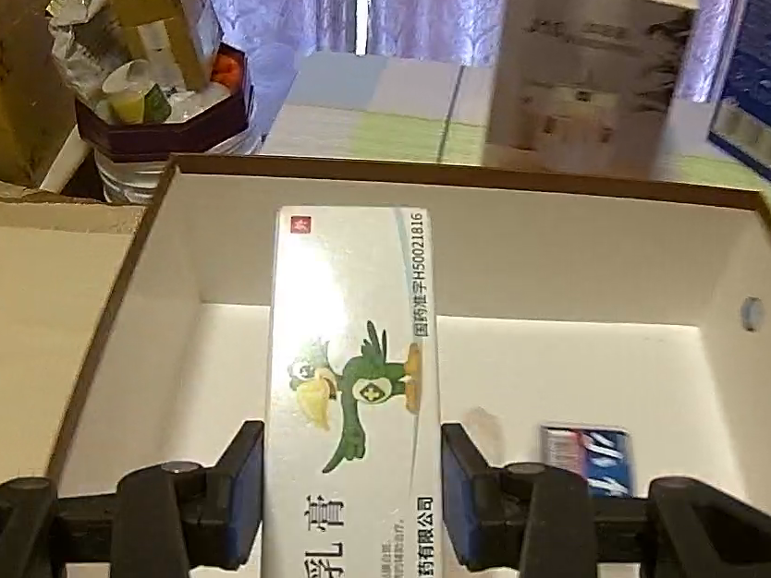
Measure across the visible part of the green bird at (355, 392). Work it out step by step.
Actual size ≈ 2.4 cm
Edge pixels: (304, 413), (419, 367)
Size in the image = √((419 − 304)² + (413 − 367)²) = 124 px
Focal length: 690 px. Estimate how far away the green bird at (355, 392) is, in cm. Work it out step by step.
Depth = focal length × actual size ÷ size in the image = 690 × 2.4 ÷ 124 = 13.4 cm
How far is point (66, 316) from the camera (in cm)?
78.3
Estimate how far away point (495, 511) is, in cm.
9.6
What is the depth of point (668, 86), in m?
0.426
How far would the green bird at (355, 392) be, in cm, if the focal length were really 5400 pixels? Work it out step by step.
Depth = focal length × actual size ÷ size in the image = 5400 × 2.4 ÷ 124 = 104.5 cm
